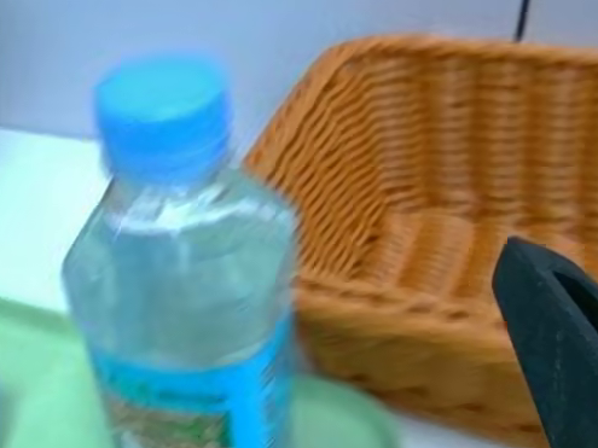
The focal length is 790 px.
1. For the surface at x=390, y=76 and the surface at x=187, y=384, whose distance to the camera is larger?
the surface at x=390, y=76
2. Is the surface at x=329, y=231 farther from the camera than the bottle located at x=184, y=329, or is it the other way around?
the surface at x=329, y=231
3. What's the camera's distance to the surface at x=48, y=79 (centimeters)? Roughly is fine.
50 cm
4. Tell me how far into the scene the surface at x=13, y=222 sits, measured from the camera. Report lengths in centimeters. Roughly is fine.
46 cm
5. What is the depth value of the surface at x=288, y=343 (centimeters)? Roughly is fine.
23 cm
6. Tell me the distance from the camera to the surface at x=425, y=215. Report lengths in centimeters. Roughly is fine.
43 cm
